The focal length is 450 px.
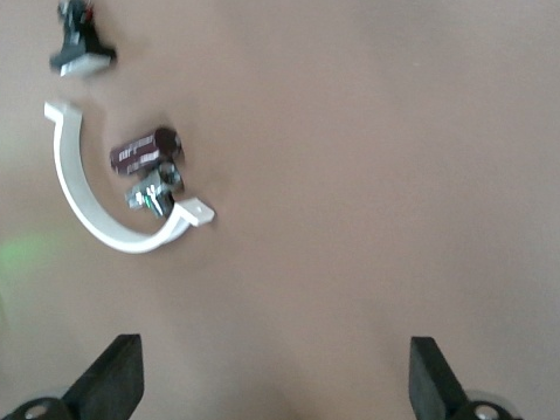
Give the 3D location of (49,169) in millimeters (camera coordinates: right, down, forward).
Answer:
(-244, -44, 492)

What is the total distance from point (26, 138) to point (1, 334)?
299mm

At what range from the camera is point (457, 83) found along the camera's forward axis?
10.91 inches

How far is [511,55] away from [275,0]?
0.541 ft

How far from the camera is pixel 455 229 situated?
0.305 meters

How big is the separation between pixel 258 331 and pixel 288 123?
191 millimetres

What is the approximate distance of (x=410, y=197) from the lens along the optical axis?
313 millimetres

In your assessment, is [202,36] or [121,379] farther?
[202,36]

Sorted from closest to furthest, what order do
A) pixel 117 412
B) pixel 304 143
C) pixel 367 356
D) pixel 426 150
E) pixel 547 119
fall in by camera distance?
1. pixel 117 412
2. pixel 547 119
3. pixel 426 150
4. pixel 304 143
5. pixel 367 356

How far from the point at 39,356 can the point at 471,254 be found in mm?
557

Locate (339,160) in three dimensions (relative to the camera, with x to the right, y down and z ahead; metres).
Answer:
(0.044, -0.036, 0.331)

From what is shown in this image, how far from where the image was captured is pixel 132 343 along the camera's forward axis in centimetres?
14.9

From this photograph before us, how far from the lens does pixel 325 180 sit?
0.341 meters

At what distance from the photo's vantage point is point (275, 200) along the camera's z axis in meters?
0.367

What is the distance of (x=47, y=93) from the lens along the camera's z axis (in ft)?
1.511

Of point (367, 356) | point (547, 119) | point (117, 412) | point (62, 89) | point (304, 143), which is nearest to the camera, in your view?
point (117, 412)

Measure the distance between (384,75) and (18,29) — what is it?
377 mm

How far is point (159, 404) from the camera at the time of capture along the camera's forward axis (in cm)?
51.5

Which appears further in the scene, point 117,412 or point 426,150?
point 426,150

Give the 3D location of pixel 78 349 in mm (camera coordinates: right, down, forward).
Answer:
(-239, 166, 560)

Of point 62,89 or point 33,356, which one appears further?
point 33,356

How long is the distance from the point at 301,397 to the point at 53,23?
1.366 feet

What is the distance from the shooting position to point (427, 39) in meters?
0.278
